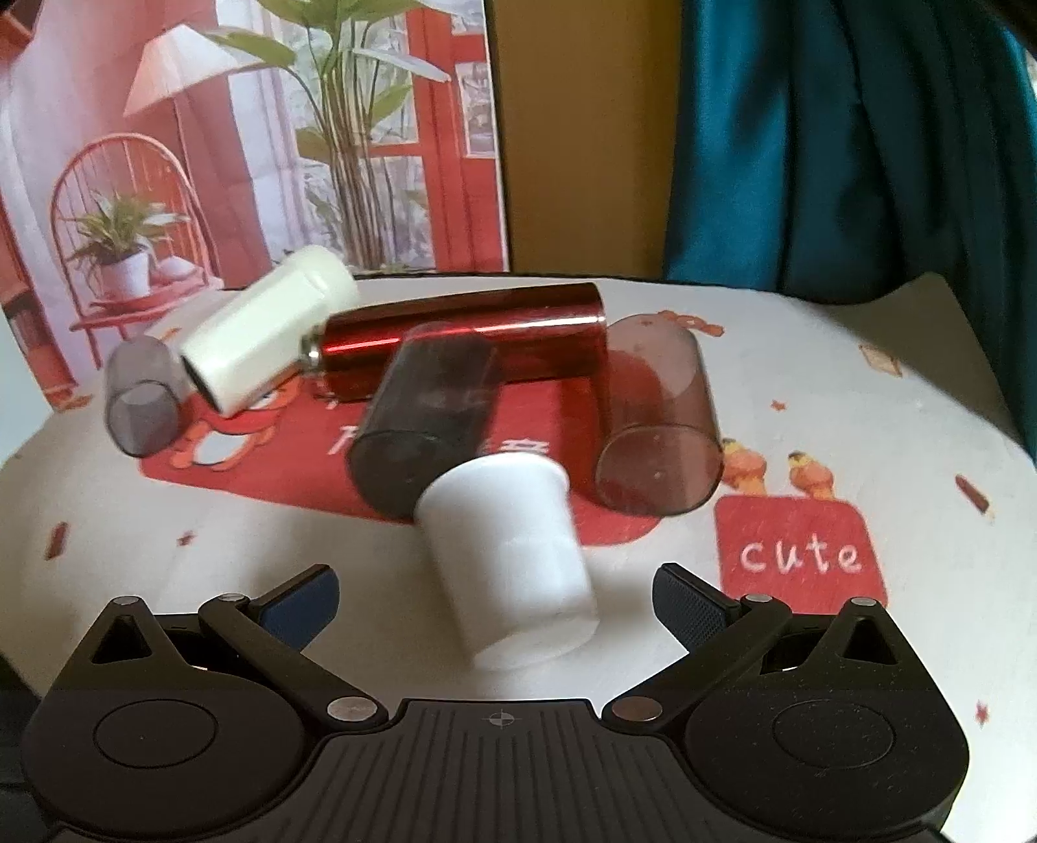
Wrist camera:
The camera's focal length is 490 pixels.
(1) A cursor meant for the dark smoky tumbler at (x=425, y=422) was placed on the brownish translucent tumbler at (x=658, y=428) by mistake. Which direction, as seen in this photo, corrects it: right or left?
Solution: Left
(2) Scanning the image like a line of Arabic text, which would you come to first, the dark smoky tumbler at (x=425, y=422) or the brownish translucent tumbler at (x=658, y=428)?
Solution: The brownish translucent tumbler
